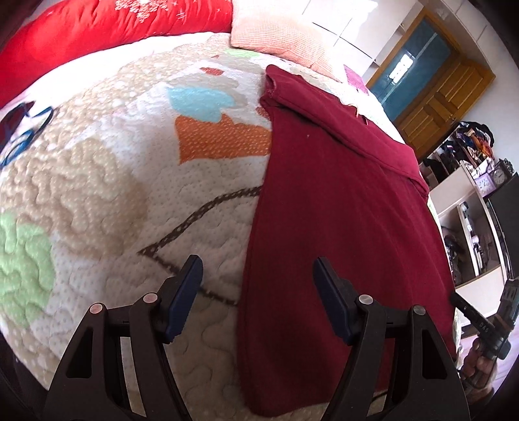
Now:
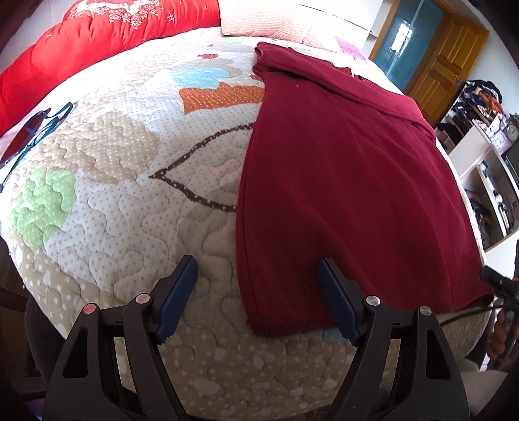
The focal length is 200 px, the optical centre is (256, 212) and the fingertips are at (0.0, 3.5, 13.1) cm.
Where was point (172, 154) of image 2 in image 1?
[164, 224]
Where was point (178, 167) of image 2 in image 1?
[171, 244]
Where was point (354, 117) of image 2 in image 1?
[358, 178]
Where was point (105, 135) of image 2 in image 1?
[84, 176]
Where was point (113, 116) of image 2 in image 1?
[94, 147]
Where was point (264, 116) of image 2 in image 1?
[270, 179]
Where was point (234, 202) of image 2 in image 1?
[235, 295]
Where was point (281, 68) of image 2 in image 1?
[292, 108]
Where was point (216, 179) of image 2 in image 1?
[215, 265]
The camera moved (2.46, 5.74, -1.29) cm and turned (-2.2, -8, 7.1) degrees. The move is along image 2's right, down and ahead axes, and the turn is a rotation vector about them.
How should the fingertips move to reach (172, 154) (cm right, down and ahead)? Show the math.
In image 1: (164, 224)
Lens distortion: too large to triangulate
Depth ≈ 14.7 cm
Right of the camera ≈ -6.8 cm
Down from the camera ≈ -4.6 cm
From the fingertips = (right, down, depth) - fingertips = (-6.8, -4.6, 14.7) - (0.0, 3.5, 13.1) = (-6.8, -8.1, 1.6) cm
Between the fingers? no
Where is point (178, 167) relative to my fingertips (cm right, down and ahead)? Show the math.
In image 1: (171, 244)
Lens distortion: too large to triangulate
Depth ≈ 14.2 cm
Right of the camera ≈ -6.0 cm
Down from the camera ≈ -3.4 cm
From the fingertips = (right, down, depth) - fingertips = (-6.0, -3.4, 14.2) - (0.0, 3.5, 13.1) = (-6.0, -6.9, 1.1) cm
Between the fingers? no
